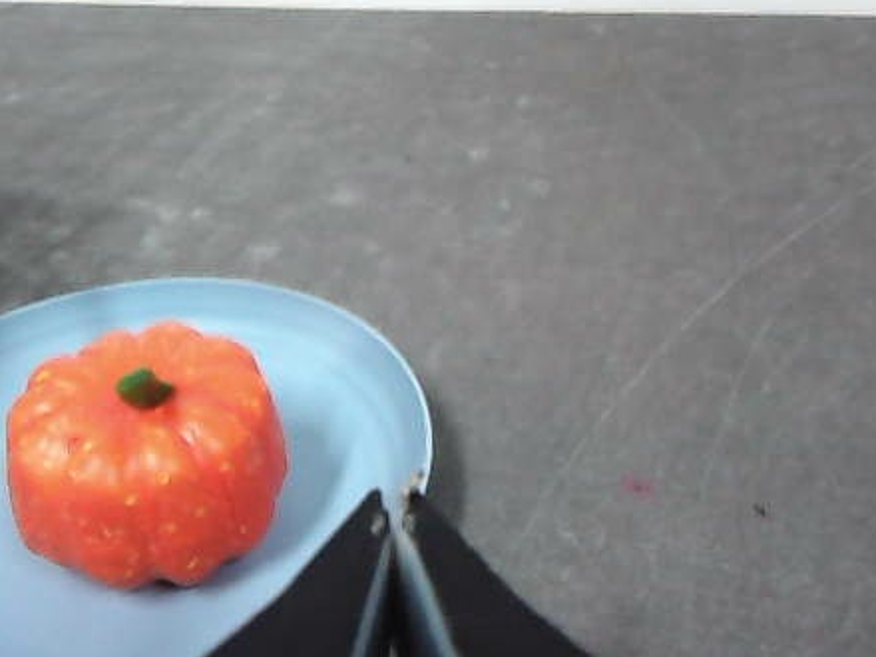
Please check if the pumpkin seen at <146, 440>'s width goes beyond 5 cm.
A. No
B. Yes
B.
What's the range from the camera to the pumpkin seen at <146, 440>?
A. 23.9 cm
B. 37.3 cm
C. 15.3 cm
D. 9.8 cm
A.
